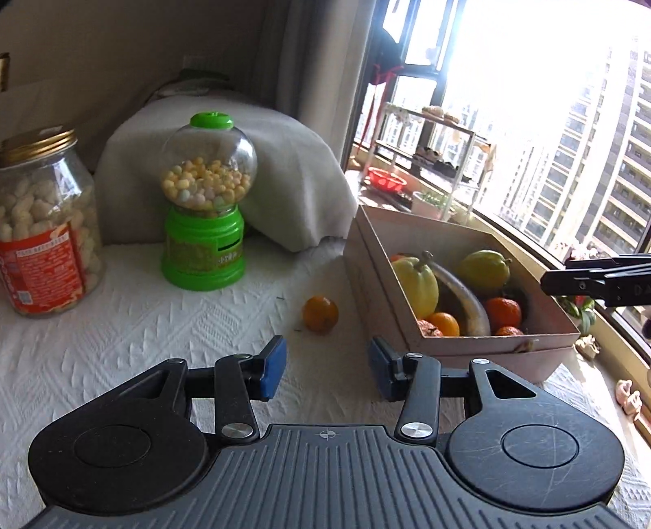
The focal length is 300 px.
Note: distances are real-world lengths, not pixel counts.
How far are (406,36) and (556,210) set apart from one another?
2.126 m

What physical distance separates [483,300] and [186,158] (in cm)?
32.2

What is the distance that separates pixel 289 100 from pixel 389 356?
1.582ft

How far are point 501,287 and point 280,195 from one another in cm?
25.3

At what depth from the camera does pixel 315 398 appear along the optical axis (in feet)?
0.632

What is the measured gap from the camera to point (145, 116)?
27.4cm

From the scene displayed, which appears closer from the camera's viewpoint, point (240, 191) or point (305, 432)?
point (305, 432)

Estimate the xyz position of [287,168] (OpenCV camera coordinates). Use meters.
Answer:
(-0.038, -0.097, 0.283)

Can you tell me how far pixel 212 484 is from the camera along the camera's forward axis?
0.141 ft

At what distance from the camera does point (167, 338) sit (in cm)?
20.1

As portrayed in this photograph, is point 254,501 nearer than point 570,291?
Yes

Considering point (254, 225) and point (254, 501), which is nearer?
point (254, 501)

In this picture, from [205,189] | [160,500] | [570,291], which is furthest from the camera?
[205,189]

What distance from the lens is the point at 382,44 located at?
112.4 cm

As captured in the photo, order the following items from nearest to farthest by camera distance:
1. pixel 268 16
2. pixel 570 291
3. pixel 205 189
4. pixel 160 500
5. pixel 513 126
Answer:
pixel 160 500 → pixel 570 291 → pixel 205 189 → pixel 268 16 → pixel 513 126

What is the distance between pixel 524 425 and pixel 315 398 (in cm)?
15.7

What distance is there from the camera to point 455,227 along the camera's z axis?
350 millimetres

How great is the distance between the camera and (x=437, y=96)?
84.24 inches

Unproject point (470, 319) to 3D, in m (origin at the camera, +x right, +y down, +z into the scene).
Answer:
(0.134, 0.047, 0.258)

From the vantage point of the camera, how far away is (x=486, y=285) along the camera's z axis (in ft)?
0.988

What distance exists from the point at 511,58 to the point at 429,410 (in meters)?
2.688

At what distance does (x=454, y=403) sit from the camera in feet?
0.678

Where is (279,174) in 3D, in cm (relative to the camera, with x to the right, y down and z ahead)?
(-4.5, -9.0, 28.0)
